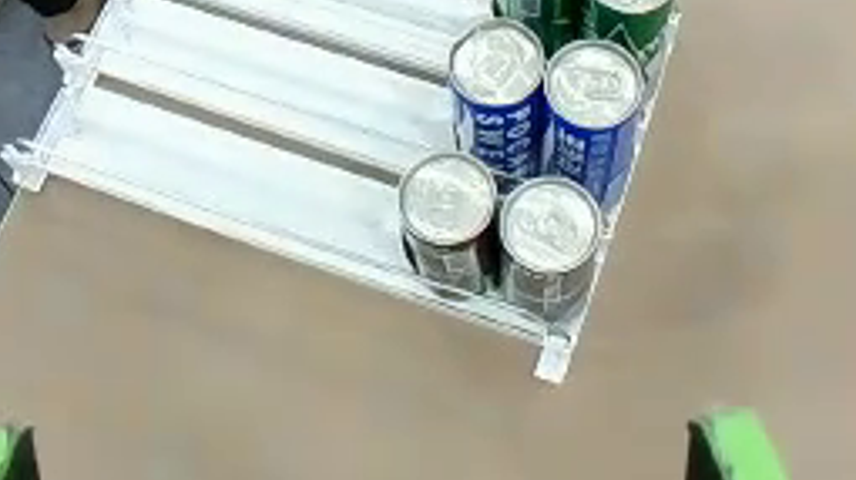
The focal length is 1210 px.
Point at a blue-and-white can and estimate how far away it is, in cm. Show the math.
Position in the image: (599, 82)
Opposite edges: (552, 124), (636, 124)
Size in pixels = 636 - 552 = 84 px
Actual size ~ 4.3 cm
Distance = focal length * actual size / size in pixels = 1210 * 4.3 / 84 = 61.9 cm
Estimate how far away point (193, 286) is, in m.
0.74
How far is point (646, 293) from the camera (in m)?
0.71
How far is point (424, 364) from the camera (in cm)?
70.6
